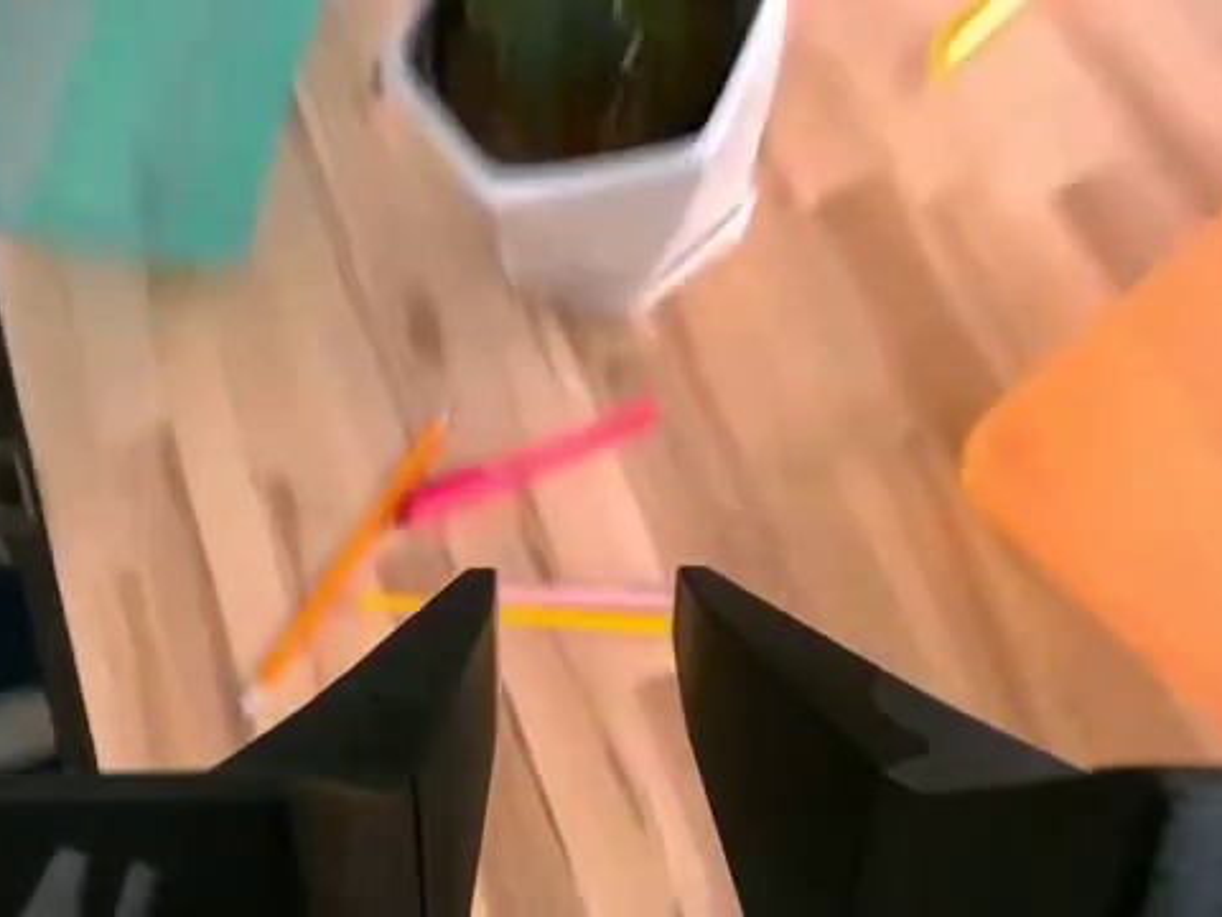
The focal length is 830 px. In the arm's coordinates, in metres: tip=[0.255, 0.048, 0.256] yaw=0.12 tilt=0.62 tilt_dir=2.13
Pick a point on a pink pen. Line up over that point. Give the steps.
Pink pen: at (505, 475)
Where the gripper would land: (719, 613)
Gap right in the image ≈ -0.098 m
Gap up in the image ≈ 0.067 m
Image right, in the arm's axes = (cos(yaw), sin(yaw)) = (cos(0.12), sin(0.12)) = (0.993, 0.120)
Image up, in the arm's axes = (-sin(yaw), cos(yaw)) = (-0.120, 0.993)
Move = gap right · image right + gap up · image up = -0.098 · (0.993, 0.120) + 0.067 · (-0.120, 0.993) = (-0.105, 0.055) m
Target = tip + move = (0.255, 0.048) + (-0.105, 0.055) = (0.150, 0.103) m
Length of the move = √((-0.105)² + 0.055²) = 0.119 m
Lined up already (within 0.02 m)? 0.119 ≥ 0.02, so no
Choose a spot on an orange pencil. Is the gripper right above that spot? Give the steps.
Orange pencil: at (418, 462)
Where the gripper would land: (719, 613)
Gap right in the image ≈ -0.143 m
Gap up in the image ≈ 0.075 m
Image right, in the arm's axes = (cos(yaw), sin(yaw)) = (cos(0.12), sin(0.12)) = (0.993, 0.120)
Image up, in the arm's axes = (-sin(yaw), cos(yaw)) = (-0.120, 0.993)
Move = gap right · image right + gap up · image up = -0.143 · (0.993, 0.120) + 0.075 · (-0.120, 0.993) = (-0.151, 0.057) m
Target = tip + move = (0.255, 0.048) + (-0.151, 0.057) = (0.104, 0.105) m
Length of the move = √((-0.151)² + 0.057²) = 0.161 m
Lined up (within 0.02 m)? 0.161 ≥ 0.02, so no
